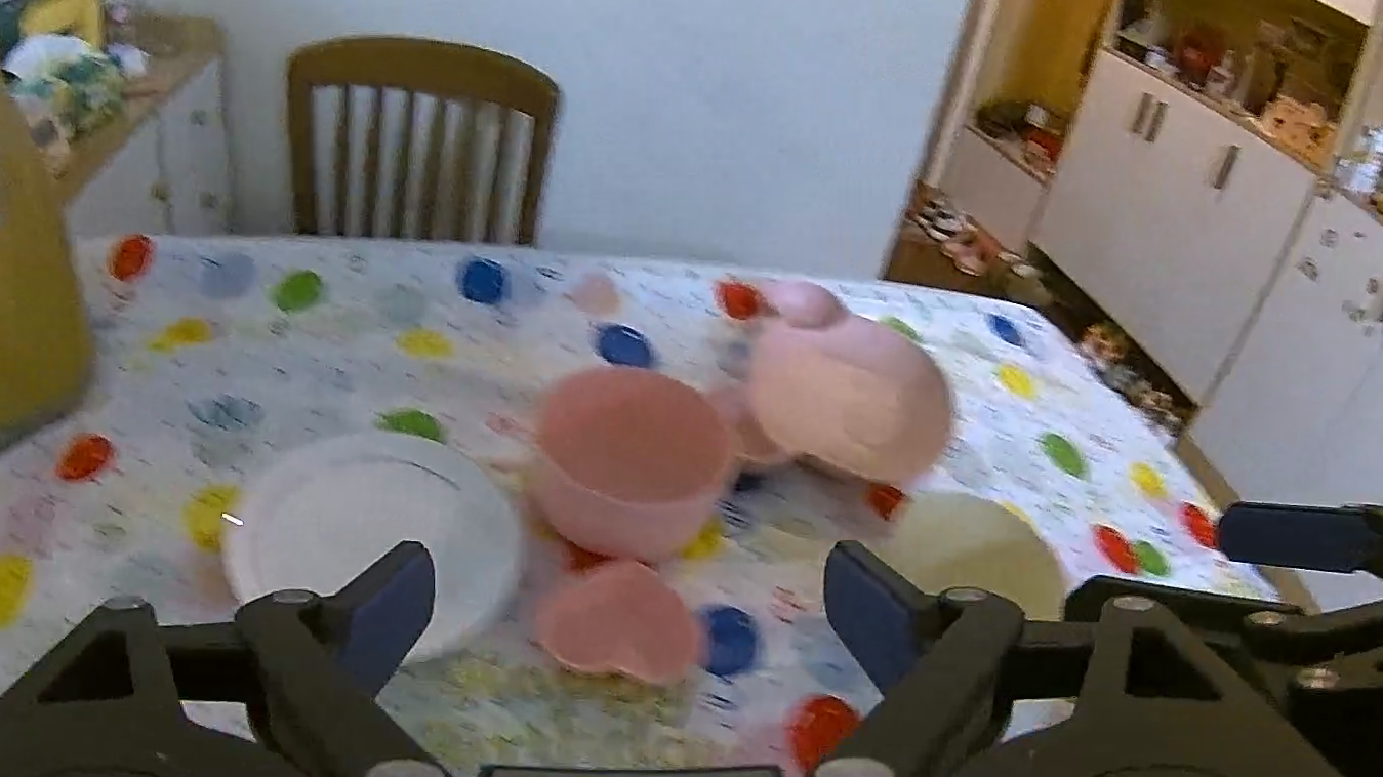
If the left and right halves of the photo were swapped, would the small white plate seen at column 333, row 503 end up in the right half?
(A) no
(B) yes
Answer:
B
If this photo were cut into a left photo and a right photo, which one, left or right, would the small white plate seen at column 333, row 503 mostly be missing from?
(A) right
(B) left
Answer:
A
